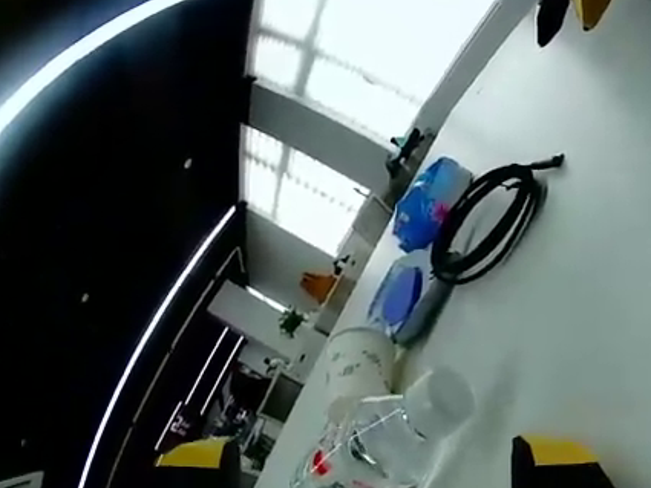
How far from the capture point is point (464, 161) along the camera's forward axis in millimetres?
605

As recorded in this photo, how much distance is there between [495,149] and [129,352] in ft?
15.11

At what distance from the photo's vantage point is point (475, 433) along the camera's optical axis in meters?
0.14

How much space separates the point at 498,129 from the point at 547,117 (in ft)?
0.66

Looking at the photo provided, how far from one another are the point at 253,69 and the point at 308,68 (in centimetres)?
72.0

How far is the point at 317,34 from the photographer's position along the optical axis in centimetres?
231.3

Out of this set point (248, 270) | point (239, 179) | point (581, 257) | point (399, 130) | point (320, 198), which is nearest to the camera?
point (581, 257)

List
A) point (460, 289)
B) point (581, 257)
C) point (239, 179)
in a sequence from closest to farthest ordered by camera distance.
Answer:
point (581, 257), point (460, 289), point (239, 179)

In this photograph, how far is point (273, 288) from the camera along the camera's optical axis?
5424 mm

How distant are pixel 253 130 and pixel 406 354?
3.80 metres

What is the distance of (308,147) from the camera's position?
3.42 m

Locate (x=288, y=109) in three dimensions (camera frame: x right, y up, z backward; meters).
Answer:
(-0.424, 1.392, -3.145)

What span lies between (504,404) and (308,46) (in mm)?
2975

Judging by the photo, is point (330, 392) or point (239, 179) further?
point (239, 179)

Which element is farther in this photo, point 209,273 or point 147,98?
point 209,273

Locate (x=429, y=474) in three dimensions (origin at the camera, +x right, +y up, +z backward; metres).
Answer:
(0.058, -0.140, -0.152)

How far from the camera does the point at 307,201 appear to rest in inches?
165.02

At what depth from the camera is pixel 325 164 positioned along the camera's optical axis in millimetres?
3526

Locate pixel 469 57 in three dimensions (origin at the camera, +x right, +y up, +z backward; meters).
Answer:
(0.905, 1.341, -1.814)

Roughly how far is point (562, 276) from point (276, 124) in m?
3.58

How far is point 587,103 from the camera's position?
0.21 metres

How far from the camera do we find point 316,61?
8.419 feet
